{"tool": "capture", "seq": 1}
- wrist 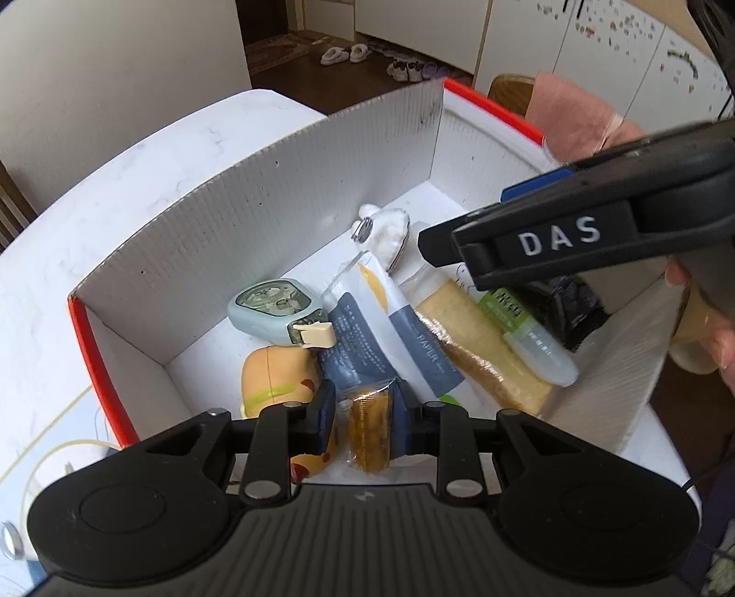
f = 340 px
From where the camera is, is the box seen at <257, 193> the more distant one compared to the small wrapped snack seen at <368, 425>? yes
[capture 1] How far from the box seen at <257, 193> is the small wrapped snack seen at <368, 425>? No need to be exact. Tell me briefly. approx 14 centimetres
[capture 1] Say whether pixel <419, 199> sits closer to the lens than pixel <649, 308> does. no
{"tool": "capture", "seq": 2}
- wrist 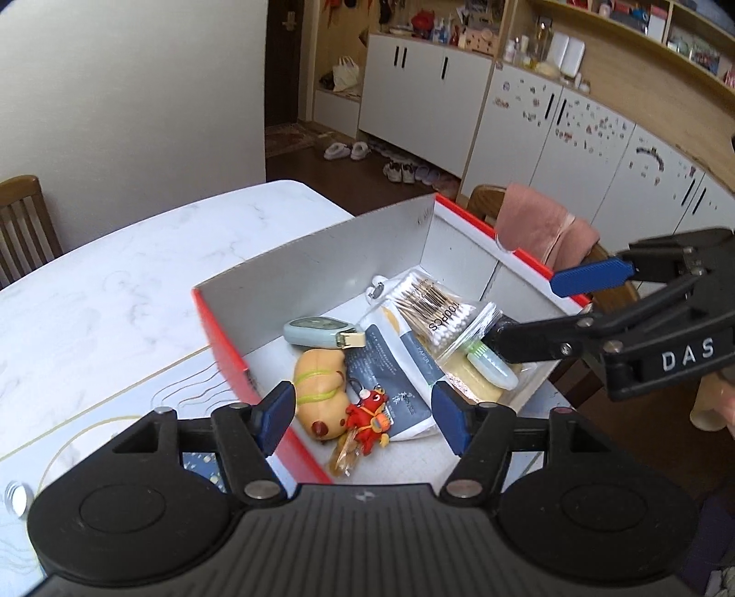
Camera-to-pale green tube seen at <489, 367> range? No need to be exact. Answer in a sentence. I'd say 30 centimetres.
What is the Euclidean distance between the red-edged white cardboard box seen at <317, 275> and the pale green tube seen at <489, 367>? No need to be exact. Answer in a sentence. I'd say 18 centimetres.
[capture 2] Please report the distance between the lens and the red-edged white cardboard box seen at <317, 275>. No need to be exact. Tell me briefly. 33 centimetres from the camera.
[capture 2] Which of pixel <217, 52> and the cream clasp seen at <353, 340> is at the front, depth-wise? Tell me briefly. The cream clasp seen at <353, 340>, it seems.
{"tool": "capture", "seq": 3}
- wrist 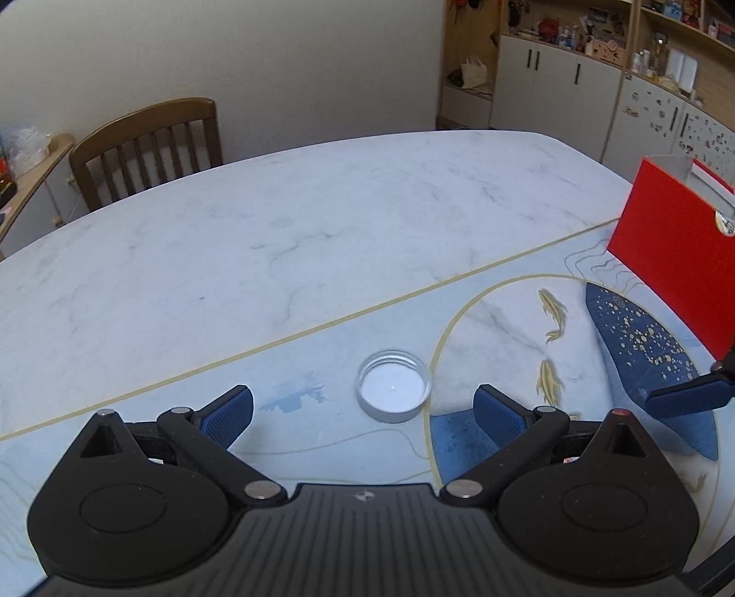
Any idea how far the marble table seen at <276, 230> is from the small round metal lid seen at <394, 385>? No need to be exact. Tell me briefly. Around 18 centimetres, point to point.
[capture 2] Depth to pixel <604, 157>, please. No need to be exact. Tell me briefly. Depth: 125 centimetres.
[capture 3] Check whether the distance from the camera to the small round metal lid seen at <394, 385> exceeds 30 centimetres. no
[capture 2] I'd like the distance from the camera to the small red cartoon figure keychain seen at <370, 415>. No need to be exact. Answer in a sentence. It's roughly 26 centimetres from the lens.
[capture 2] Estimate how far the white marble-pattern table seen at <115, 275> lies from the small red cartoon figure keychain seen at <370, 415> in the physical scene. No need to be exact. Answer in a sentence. It comes to 38 centimetres.
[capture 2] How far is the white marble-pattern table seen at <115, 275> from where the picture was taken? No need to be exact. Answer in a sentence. It's about 38 centimetres away.
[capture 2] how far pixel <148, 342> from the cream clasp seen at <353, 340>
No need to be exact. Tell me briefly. Roughly 23 centimetres in a straight line.
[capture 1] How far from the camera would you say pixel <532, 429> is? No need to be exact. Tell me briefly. Roughly 8 centimetres from the viewpoint.
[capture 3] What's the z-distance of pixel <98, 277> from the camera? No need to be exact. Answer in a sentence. The depth is 26 centimetres.
